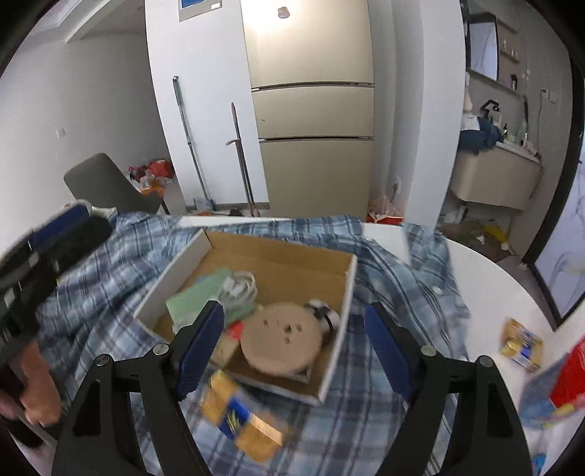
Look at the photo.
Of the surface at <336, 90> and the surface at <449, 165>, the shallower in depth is the surface at <336, 90>.
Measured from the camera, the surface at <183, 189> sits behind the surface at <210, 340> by 1702 millimetres.
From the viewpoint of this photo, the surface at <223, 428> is 150 millimetres away.
